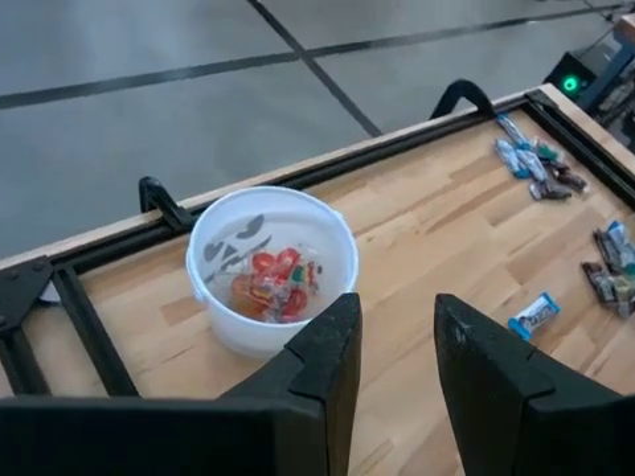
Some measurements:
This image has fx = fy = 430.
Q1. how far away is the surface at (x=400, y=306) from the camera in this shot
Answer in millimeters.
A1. 514 millimeters.

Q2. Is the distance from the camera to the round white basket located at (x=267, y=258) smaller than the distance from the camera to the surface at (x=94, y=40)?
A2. Yes.

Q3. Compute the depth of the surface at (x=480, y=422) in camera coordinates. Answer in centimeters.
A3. 7.3 centimeters.

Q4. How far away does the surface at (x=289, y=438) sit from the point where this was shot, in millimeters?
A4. 39 millimeters.

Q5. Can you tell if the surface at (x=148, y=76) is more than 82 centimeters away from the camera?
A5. Yes.

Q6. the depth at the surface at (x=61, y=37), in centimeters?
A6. 196.7 centimeters.

